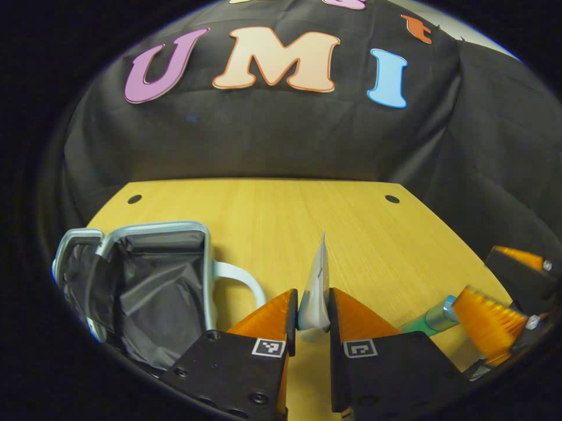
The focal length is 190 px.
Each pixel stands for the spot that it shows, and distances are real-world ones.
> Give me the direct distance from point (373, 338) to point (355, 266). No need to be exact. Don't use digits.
eleven inches
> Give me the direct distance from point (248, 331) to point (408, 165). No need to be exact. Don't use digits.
thirty-two inches
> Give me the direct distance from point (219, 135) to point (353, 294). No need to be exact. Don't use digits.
twenty-two inches
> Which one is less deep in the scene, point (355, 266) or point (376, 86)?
point (355, 266)
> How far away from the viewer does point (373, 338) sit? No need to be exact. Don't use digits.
two inches
